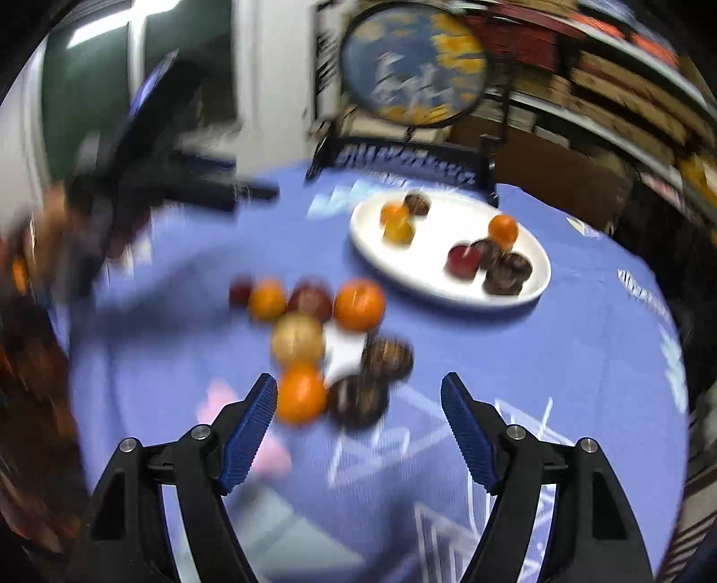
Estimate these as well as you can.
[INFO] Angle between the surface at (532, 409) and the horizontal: 0°
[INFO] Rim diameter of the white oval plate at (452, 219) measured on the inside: 9.3 inches
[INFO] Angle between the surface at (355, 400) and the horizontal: 20°
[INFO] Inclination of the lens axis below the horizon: 42°
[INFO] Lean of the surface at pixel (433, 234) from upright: 89°
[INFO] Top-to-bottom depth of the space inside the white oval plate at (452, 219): 1.2 inches
